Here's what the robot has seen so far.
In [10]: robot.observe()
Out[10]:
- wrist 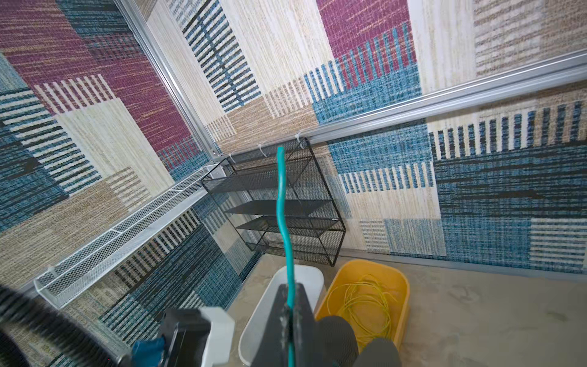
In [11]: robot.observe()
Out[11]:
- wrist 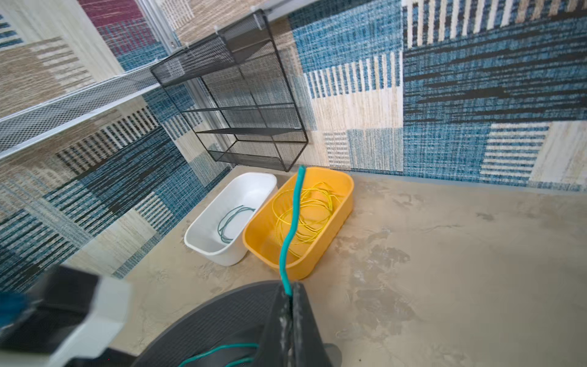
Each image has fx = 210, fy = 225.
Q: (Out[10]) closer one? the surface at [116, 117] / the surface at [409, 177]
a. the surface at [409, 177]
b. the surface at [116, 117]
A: a
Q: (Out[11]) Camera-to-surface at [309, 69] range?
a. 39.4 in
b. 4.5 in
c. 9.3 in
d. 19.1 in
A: d
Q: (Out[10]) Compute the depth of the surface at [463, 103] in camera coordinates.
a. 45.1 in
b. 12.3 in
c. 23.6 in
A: b
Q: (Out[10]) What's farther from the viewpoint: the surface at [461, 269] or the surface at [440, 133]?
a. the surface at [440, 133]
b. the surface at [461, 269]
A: b
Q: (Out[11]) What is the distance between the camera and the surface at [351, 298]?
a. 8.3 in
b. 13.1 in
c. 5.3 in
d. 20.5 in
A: b
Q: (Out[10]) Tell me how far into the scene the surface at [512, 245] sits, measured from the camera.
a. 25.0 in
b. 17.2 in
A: b
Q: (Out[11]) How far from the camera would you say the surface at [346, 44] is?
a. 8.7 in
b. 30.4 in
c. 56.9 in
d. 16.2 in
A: d
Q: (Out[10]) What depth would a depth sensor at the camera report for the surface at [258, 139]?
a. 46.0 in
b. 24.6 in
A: b
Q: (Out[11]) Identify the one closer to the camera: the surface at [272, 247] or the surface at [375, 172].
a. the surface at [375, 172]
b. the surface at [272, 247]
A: b
